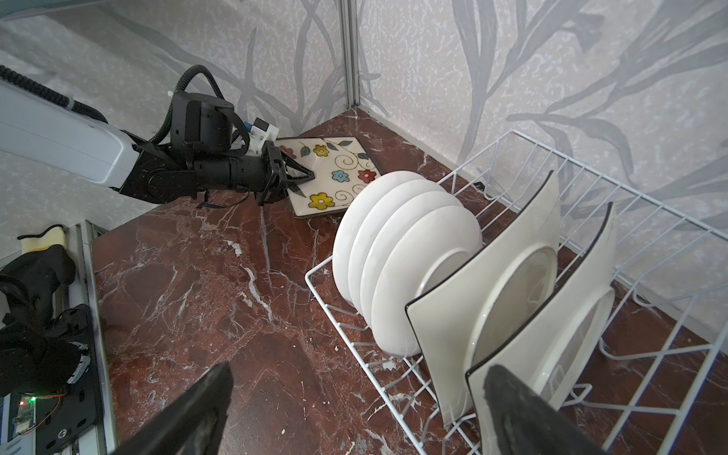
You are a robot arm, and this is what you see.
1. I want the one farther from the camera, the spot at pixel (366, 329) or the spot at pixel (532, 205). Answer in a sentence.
Of the two, the spot at pixel (366, 329) and the spot at pixel (532, 205), the farther is the spot at pixel (366, 329).
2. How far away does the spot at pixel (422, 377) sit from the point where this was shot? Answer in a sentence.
The spot at pixel (422, 377) is at a depth of 14.0 inches.
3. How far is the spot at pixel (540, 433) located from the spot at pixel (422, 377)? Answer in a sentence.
The real-world distance between the spot at pixel (540, 433) and the spot at pixel (422, 377) is approximately 12.9 inches.
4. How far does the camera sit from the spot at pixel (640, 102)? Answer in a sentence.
The picture puts the spot at pixel (640, 102) at a depth of 13.2 inches.
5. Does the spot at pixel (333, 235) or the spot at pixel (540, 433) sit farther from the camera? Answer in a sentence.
Between the spot at pixel (333, 235) and the spot at pixel (540, 433), the greater distance from the camera belongs to the spot at pixel (333, 235).
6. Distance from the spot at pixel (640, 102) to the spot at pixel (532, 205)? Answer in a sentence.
Measured in 3D, the distance from the spot at pixel (532, 205) to the spot at pixel (640, 102) is 10.7 inches.
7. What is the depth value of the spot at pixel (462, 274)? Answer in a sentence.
The camera sees the spot at pixel (462, 274) at a depth of 7.9 inches.
